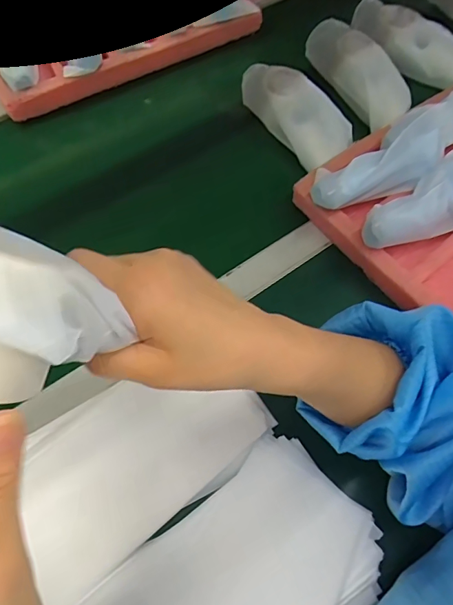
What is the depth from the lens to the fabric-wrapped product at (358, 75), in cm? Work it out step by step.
Edge pixels: (318, 24), (400, 116)
Real span across the line of sight ≈ 17.7 cm
Span in the image = √((400 − 318)² + (116 − 24)²) = 123 px
Focal length ≈ 430 px
Depth = focal length × real span ÷ span in the image = 430 × 17.7 ÷ 123 = 61.9 cm
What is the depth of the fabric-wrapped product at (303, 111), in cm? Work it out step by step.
Edge pixels: (252, 64), (337, 155)
Real span across the line of sight ≈ 16.7 cm
Span in the image = √((337 − 252)² + (155 − 64)²) = 125 px
Depth = focal length × real span ÷ span in the image = 430 × 16.7 ÷ 125 = 57.4 cm
